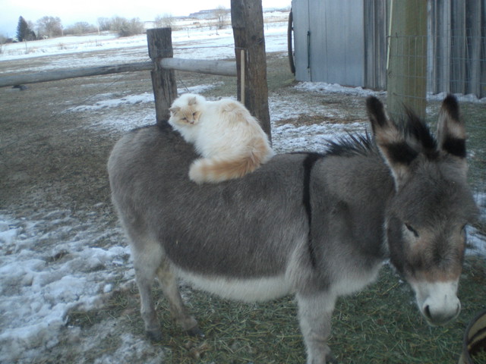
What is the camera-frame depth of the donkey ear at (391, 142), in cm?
162.0
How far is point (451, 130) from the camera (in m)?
1.625
